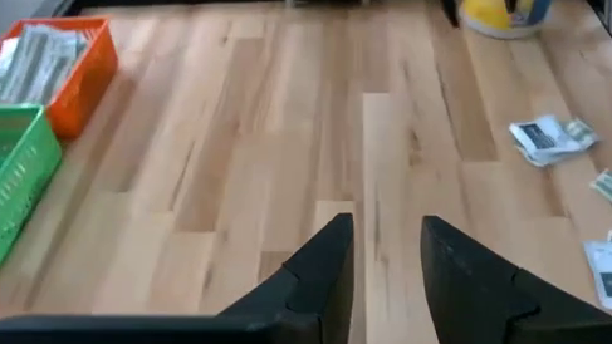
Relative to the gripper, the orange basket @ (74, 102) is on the left.
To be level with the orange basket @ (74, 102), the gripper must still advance 0.317 meters.
